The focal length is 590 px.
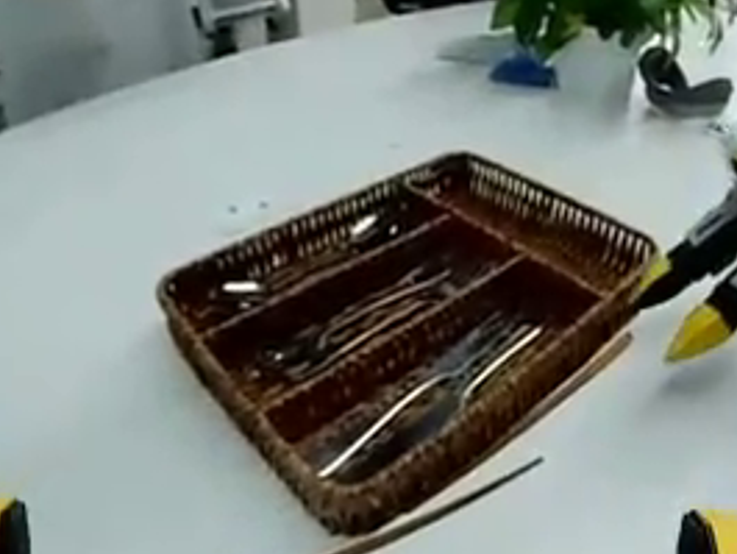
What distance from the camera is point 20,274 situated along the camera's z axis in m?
0.542

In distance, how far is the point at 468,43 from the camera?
3.781 feet

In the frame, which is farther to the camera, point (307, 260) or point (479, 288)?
point (307, 260)

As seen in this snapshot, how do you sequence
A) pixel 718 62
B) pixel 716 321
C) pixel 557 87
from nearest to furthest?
pixel 716 321, pixel 557 87, pixel 718 62

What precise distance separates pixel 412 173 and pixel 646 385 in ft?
0.995

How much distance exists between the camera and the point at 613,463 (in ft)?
1.152

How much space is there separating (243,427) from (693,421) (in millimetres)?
316

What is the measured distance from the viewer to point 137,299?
19.99 inches

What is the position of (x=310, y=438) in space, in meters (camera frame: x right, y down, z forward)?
(-0.038, 0.107, 0.377)

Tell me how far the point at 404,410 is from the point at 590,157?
1.545 feet

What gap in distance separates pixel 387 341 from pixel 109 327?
25.1 centimetres

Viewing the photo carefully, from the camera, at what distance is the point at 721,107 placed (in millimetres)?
757

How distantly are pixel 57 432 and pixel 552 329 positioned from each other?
15.17 inches

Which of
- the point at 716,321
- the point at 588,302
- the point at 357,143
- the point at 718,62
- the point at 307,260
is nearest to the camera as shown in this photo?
the point at 716,321

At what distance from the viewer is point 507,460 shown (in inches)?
14.32

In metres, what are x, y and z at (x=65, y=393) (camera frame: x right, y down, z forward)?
(-0.237, 0.096, 0.412)

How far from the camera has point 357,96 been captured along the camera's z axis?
0.903 meters

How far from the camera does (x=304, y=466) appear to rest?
1.026ft

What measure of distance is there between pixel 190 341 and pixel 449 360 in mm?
188

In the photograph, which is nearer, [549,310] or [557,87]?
[549,310]

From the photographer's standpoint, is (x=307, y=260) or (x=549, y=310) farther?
(x=307, y=260)

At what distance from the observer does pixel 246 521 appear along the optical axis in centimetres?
33.3

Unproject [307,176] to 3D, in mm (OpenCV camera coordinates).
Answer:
(-72, -118, 686)
